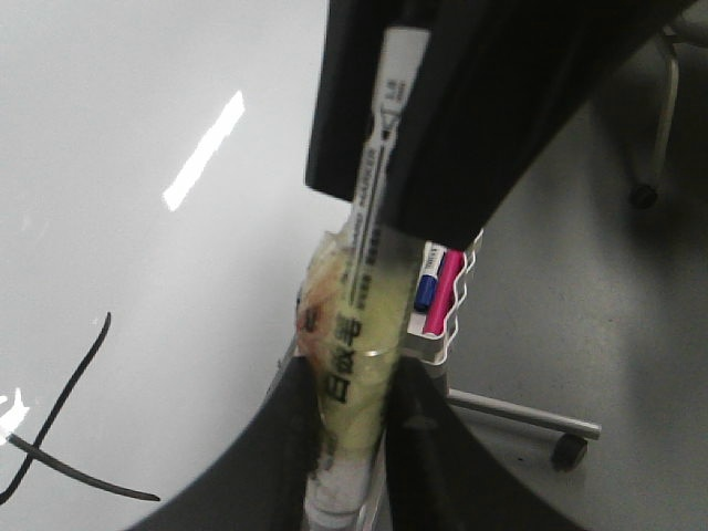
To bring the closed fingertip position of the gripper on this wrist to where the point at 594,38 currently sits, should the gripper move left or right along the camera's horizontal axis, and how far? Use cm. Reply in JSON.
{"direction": "right", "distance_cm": 3.3}

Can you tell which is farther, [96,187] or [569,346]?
[569,346]

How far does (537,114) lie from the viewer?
7.8cm

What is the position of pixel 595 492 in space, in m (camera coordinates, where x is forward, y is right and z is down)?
(1.015, 0.444, 0.460)

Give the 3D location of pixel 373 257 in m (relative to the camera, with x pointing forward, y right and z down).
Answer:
(0.090, 0.003, 0.002)

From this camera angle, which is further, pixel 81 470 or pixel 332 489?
pixel 81 470

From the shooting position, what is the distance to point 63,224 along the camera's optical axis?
0.222 meters

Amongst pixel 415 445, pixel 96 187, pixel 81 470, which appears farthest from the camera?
pixel 96 187

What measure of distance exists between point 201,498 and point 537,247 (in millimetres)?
1349

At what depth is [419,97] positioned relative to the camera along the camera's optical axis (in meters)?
0.079

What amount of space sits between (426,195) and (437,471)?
3.9 centimetres

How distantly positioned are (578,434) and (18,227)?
3.399 feet

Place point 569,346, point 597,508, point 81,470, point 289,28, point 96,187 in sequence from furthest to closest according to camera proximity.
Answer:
point 569,346 → point 597,508 → point 289,28 → point 96,187 → point 81,470

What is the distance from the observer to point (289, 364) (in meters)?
0.110

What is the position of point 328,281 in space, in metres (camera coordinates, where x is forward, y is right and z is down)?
(0.098, -0.005, 0.007)

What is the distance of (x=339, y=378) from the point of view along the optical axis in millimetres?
99

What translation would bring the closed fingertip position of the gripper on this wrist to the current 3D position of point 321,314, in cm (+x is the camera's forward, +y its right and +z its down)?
(-1.7, -0.6, -2.0)

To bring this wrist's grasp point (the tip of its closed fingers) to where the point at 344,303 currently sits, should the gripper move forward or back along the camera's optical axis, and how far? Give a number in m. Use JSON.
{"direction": "back", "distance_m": 0.022}

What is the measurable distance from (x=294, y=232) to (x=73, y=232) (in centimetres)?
10.8

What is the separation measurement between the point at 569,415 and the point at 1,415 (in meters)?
1.097

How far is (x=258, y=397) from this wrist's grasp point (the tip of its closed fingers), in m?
0.150

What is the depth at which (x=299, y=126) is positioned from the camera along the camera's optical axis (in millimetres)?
317

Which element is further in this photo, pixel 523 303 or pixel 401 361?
pixel 523 303

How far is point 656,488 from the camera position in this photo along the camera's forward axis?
1.022m

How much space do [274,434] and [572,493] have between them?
3.634 feet

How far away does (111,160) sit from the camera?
242mm

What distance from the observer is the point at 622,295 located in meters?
1.252
